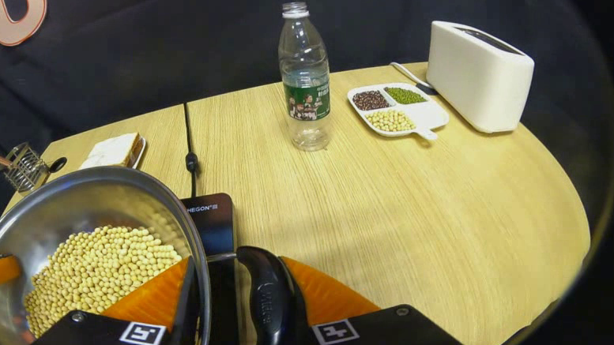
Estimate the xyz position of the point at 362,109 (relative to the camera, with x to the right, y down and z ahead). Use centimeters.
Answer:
(10.0, -11.9, 42.0)

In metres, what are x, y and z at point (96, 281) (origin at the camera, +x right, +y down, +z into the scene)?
(-0.173, 0.120, 0.147)

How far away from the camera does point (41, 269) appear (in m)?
0.13

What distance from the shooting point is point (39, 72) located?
0.32 m

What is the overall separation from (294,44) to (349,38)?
416mm

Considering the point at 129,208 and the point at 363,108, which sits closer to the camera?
the point at 129,208

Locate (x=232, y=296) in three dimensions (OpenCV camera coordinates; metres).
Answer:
(-0.049, 0.108, 0.166)

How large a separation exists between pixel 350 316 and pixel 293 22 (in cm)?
30.0

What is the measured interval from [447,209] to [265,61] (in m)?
0.54

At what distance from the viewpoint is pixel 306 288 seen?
10.7 cm

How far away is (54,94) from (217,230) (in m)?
0.66

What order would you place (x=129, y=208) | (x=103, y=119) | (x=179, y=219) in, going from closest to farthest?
(x=179, y=219) < (x=129, y=208) < (x=103, y=119)

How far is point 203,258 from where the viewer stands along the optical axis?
0.387 feet

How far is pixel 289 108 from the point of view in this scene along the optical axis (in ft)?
1.09

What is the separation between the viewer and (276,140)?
39.6 cm

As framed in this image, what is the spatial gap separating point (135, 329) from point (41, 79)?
75.0 centimetres

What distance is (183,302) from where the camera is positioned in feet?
0.28

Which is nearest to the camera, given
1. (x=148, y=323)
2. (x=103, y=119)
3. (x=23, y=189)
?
(x=148, y=323)

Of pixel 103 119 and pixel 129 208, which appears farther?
pixel 103 119

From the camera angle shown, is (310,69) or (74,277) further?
(310,69)

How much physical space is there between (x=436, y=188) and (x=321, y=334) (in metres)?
0.29

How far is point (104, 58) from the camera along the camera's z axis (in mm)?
392

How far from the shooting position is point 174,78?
0.51m
